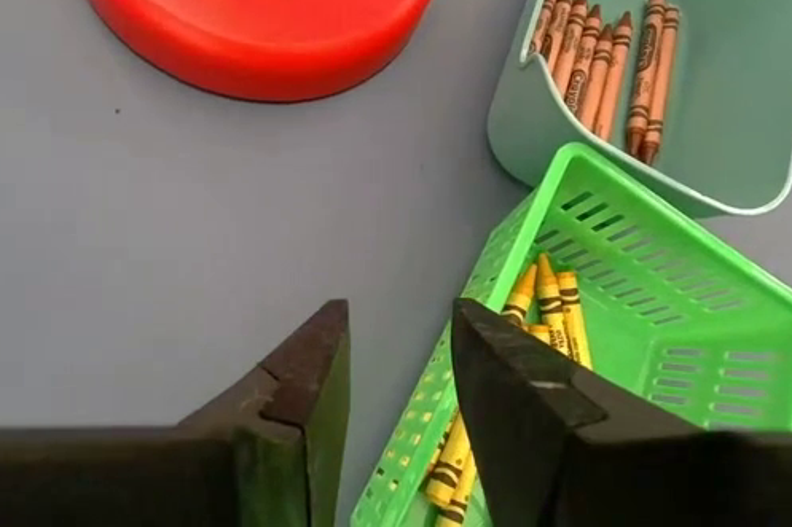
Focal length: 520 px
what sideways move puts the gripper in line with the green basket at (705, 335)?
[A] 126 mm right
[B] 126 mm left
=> [A] 126 mm right
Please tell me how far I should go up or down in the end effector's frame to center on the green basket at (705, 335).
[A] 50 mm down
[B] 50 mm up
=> [A] 50 mm down
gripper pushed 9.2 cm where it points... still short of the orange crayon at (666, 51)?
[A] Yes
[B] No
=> [A] Yes
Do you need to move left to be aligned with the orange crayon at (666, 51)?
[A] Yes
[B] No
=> [B] No
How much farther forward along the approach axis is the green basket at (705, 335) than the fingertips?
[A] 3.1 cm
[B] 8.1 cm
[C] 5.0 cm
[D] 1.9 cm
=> [B] 8.1 cm
